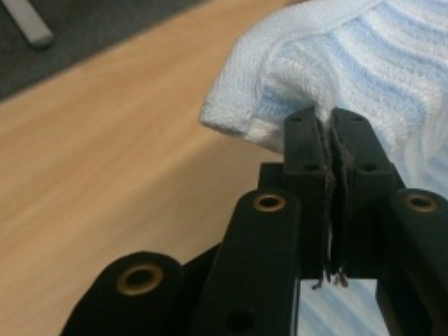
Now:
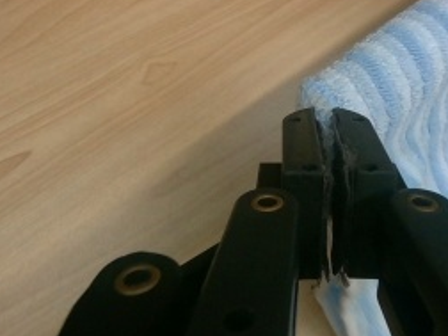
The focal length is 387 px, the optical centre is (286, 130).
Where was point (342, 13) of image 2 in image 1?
hidden
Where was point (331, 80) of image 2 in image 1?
moved
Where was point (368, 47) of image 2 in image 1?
hidden
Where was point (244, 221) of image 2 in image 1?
on the gripper
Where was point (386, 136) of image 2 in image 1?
hidden
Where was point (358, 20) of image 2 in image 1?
hidden
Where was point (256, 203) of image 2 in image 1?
on the gripper
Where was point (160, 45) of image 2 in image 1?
[187, 180]
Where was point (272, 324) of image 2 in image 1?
on the gripper
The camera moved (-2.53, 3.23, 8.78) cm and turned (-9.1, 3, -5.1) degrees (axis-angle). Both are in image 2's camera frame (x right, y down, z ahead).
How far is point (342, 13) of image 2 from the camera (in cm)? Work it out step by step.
In image 1: hidden, so can't triangulate
Depth by eye ≈ 25.1 cm
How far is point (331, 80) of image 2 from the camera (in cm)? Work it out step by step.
In image 1: it moved, so can't triangulate
Depth by eye ≈ 15.5 cm
